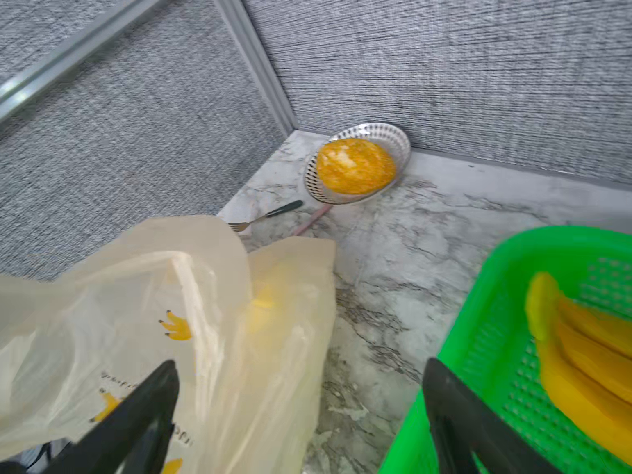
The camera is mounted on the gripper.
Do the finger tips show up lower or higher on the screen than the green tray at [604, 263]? In the 2D image, the finger tips appear lower than the green tray at [604, 263].
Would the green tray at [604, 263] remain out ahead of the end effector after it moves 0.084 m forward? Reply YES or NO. YES
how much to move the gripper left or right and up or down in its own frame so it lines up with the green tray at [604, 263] It's 0.264 m right and 0.050 m down.
